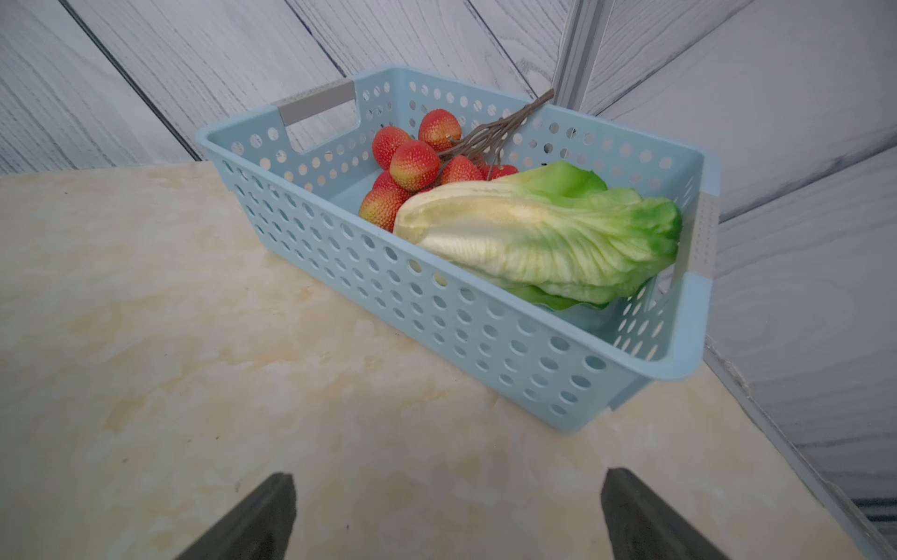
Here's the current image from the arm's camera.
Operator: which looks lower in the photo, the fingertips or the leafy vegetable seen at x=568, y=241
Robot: In the photo, the fingertips appear lower than the leafy vegetable seen at x=568, y=241.
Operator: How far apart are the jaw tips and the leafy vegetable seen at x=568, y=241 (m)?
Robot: I estimate 0.126 metres.
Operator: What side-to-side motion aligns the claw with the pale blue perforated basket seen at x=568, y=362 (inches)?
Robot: 2.0 inches right, approximately.
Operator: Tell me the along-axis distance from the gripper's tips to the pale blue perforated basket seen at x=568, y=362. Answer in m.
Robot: Around 0.042 metres to go.
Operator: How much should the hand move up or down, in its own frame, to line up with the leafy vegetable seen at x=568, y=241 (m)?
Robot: It's 0.037 metres up in the gripper's frame.
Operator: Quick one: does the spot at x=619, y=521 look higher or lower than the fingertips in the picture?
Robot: In the picture, the spot at x=619, y=521 appears lower than the fingertips.
